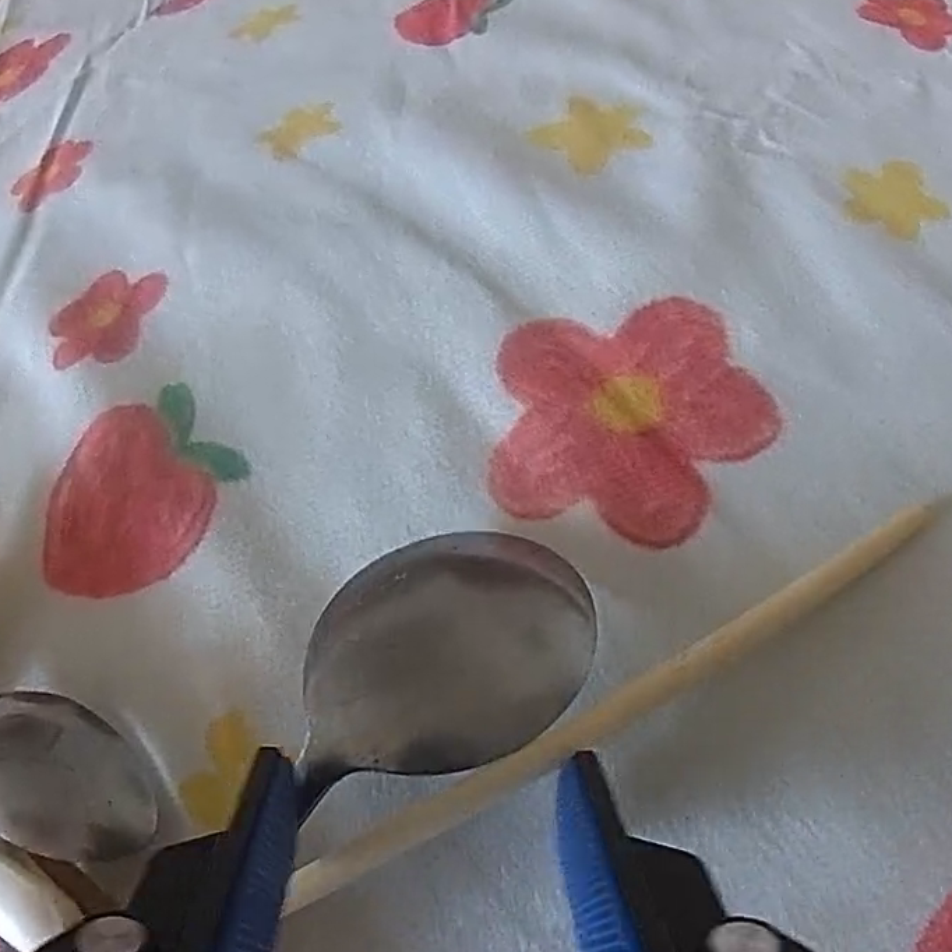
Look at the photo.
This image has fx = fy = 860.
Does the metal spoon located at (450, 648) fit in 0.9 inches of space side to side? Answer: No.
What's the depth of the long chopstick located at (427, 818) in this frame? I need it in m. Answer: From the lens, the long chopstick located at (427, 818) is about 0.131 meters away.
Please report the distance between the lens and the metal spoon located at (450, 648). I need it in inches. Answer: The metal spoon located at (450, 648) sits 5.4 inches from the camera.
